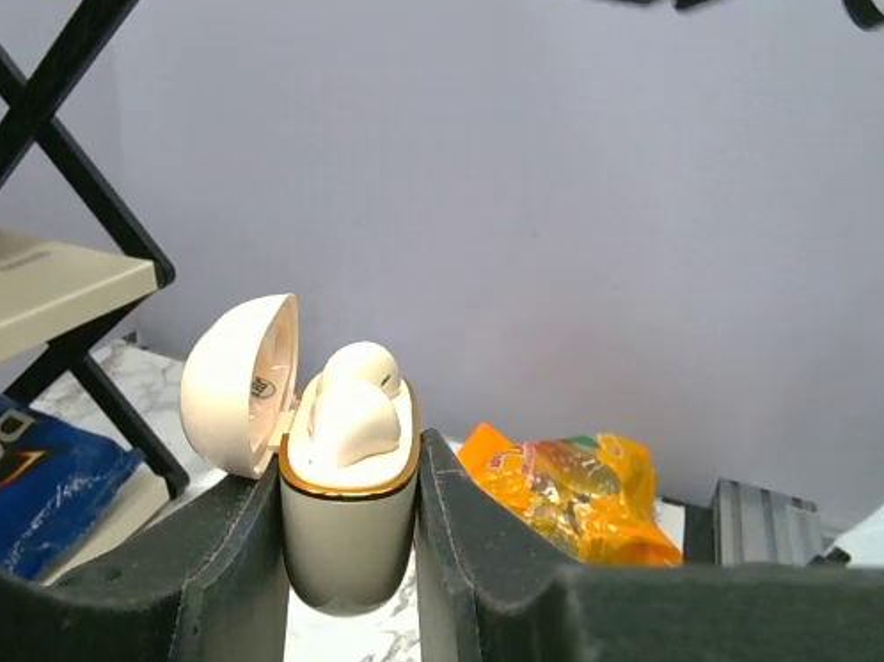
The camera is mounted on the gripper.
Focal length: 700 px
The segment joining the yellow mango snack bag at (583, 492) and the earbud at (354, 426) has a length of 51 cm.
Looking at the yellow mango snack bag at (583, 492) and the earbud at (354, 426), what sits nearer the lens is the earbud.
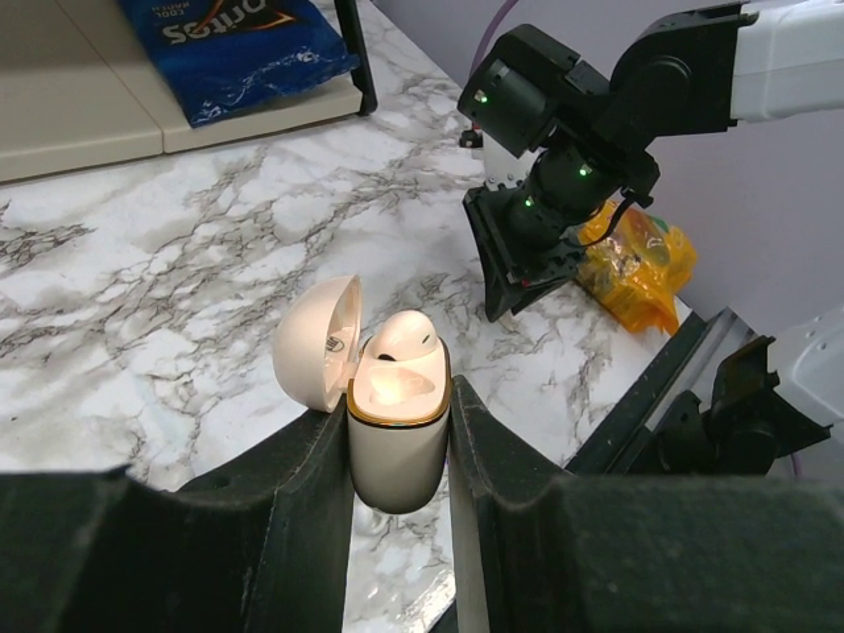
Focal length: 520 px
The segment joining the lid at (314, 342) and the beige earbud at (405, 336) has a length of 3 cm.
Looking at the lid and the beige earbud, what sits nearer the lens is the lid.
